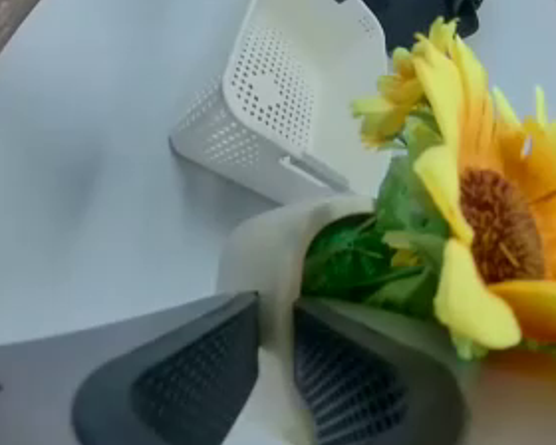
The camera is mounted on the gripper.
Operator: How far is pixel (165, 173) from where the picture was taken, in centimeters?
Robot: Approximately 31.0 centimeters.
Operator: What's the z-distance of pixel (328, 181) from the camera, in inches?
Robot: I'd estimate 11.3 inches.
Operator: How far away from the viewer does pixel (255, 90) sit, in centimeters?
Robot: Estimated at 38.8 centimeters.
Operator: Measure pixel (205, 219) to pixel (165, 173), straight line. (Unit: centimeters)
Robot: I'd say 6.8 centimeters.
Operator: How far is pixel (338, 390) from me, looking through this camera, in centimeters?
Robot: Looks like 9.4 centimeters.
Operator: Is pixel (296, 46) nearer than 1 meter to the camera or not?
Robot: yes
